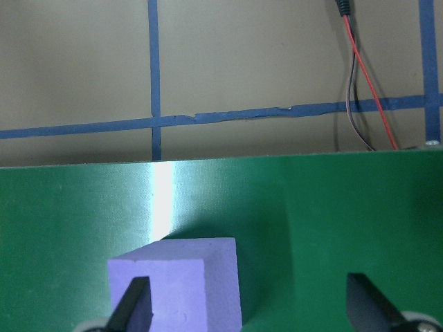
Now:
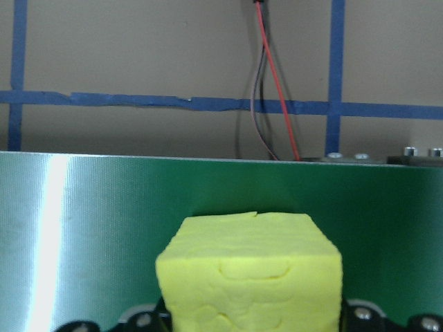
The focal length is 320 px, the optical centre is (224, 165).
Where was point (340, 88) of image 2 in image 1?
[436, 80]
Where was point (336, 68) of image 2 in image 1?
[430, 61]
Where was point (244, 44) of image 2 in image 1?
[336, 54]
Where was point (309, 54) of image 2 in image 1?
[400, 53]
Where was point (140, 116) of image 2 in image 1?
[250, 127]
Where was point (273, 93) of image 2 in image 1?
[367, 93]
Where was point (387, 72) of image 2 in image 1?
out of view
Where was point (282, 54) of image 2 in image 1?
[373, 57]
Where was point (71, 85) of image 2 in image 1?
[195, 108]
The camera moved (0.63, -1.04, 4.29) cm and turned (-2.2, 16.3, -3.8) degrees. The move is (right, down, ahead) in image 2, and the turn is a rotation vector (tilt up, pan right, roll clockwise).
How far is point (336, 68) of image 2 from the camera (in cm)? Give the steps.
In image 1: (430, 61)
Lens distortion: small
Without the rotation = (430, 61) rotated by (2.2, -16.3, 3.8) degrees = (326, 71)
Disparity in x = 326 - 336 = -10 px
Pixels from centre = 326 - 224 = 102 px
Depth = (focal length * move right - pixels from centre * move ahead) / disparity = (320 * 0.63 - 102 * 4.29) / (-10) = (201.6 - 437.58) / (-10) = -235.98 / (-10) = 23.6 cm
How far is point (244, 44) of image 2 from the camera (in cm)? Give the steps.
In image 1: (336, 54)
Lens distortion: small
Without the rotation = (336, 54) rotated by (2.2, -16.3, 3.8) degrees = (249, 51)
Disparity in y = 51 - 44 = 7 px, too small to triangulate
Depth ≈ 23.9 cm
